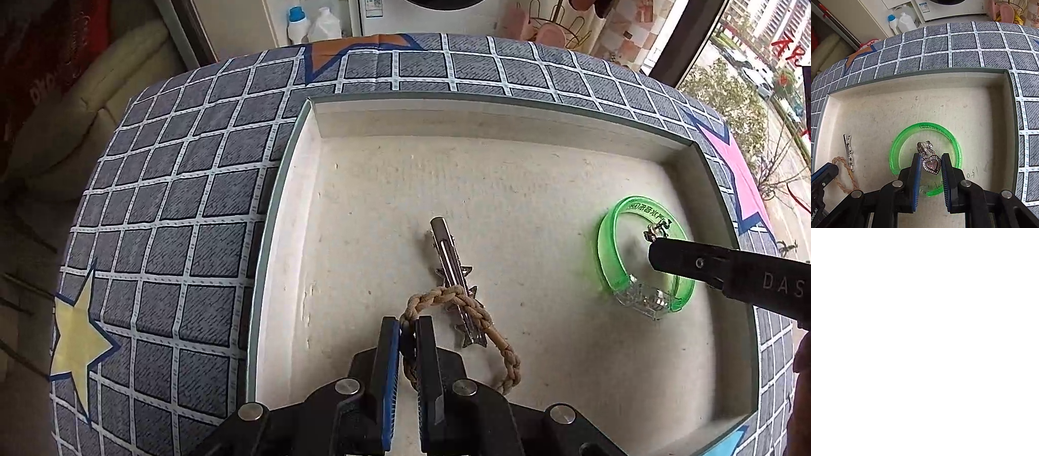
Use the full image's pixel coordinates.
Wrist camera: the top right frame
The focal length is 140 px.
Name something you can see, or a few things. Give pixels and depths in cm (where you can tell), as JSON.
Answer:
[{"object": "clear green bangle", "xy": [899, 144]}, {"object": "silver star hair clip", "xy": [847, 145], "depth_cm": 17.4}, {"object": "shallow white tray", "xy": [890, 110], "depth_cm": 17.6}, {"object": "silver heart pendant", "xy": [932, 164], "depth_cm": 12.1}, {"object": "tan braided bracelet", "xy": [842, 161]}]

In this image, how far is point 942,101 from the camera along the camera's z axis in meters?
0.155

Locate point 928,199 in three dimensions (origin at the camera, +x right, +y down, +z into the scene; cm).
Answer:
(0.3, 8.9, 12.1)

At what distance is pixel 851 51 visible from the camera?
1.106m

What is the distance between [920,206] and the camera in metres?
0.121

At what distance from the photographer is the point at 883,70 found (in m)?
0.215

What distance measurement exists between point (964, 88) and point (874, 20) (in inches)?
40.05

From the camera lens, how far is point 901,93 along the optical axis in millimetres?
179

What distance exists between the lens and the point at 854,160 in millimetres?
171

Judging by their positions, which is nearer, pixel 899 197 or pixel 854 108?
pixel 899 197

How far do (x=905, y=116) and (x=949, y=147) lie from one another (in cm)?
6.6

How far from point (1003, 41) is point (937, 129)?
16.3cm

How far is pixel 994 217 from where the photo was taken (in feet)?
0.166

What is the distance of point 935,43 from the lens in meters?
0.193

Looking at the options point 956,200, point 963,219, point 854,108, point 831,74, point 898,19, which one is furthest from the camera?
point 898,19

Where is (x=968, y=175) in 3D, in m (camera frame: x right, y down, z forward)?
(0.042, 0.059, 0.117)

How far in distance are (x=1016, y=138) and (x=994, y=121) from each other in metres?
0.040

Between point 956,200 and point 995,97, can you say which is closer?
point 956,200
